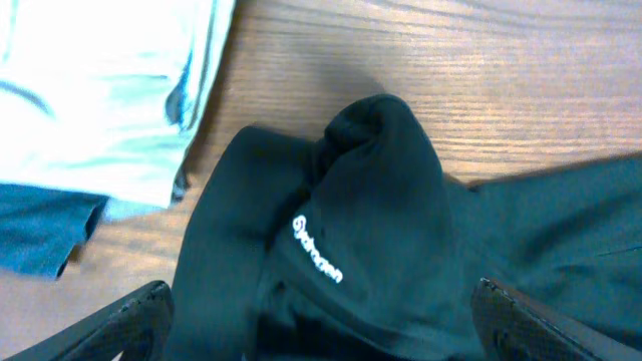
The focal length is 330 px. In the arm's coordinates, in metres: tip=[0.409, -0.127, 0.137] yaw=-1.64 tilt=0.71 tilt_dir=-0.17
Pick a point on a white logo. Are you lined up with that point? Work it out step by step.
White logo: pixel (311, 249)
Going straight down, the gripper lands at: (304, 278)
Offset right in the image ~ 0.005 m
Offset up in the image ~ 0.019 m
Image right, in the arm's axes = (cos(yaw), sin(yaw)) = (cos(-1.64), sin(-1.64)) = (-0.069, -0.998)
Image up, in the arm's axes = (-sin(yaw), cos(yaw)) = (0.998, -0.069)
Move = offset right * image right + offset up * image up = 0.005 * (-0.069, -0.998) + 0.019 * (0.998, -0.069) = (0.019, -0.006) m
Goal = tip + move = (0.409, -0.127) + (0.019, -0.006) = (0.428, -0.133) m
Distance to move = sqrt(0.019**2 + (-0.006)**2) = 0.01992 m
Lined up (within 0.02 m)? 0.01992 < 0.02, so yes
